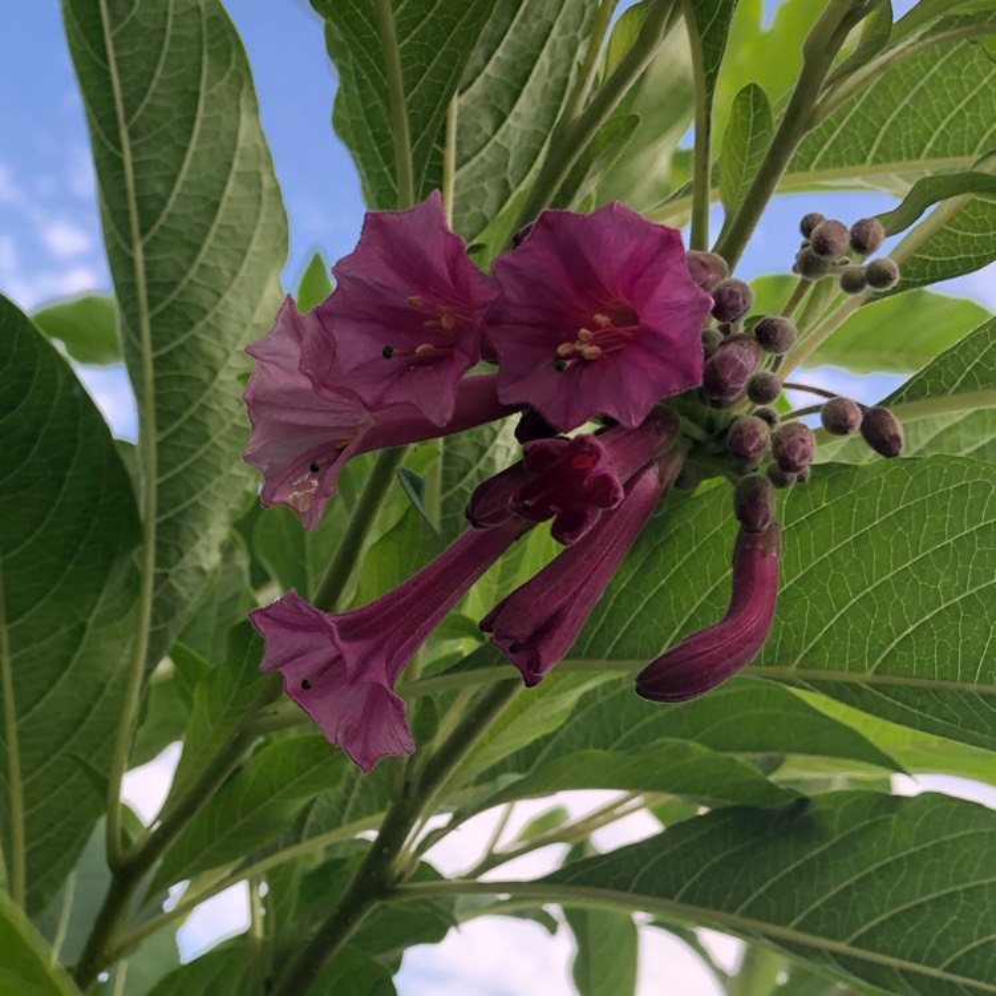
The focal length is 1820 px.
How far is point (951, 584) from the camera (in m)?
0.413
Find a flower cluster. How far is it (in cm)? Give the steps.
Position in the image: (558, 380)
Endpoints: (255, 614), (749, 306)
Apparent size = sqrt((749 - 255)^2 + (614 - 306)^2) = 582 px
Physical size ≈ 11.8 cm
Distance = focal length * physical size / apparent size = 1820 * 11.8 / 582 = 36.9 cm
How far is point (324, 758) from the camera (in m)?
0.463
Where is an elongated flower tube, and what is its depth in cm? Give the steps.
Position in the image: (369, 647)
Endpoints: (303, 708), (521, 525)
Apparent size = sqrt((521 - 303)^2 + (708 - 525)^2) = 285 px
Physical size ≈ 5.9 cm
Distance = focal length * physical size / apparent size = 1820 * 5.9 / 285 = 37.7 cm
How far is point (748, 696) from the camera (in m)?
0.502
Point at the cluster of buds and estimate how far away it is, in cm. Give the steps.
Position in the image: (838, 249)
Endpoints: (802, 237), (898, 275)
Apparent size = sqrt((898 - 802)^2 + (275 - 237)^2) = 103 px
Physical size ≈ 2.3 cm
Distance = focal length * physical size / apparent size = 1820 * 2.3 / 103 = 40.6 cm
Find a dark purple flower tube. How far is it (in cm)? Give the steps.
Position in the image: (574, 579)
Endpoints: (510, 659), (677, 454)
Apparent size = sqrt((677 - 510)^2 + (659 - 454)^2) = 264 px
Physical size ≈ 5.3 cm
Distance = focal length * physical size / apparent size = 1820 * 5.3 / 264 = 36.5 cm
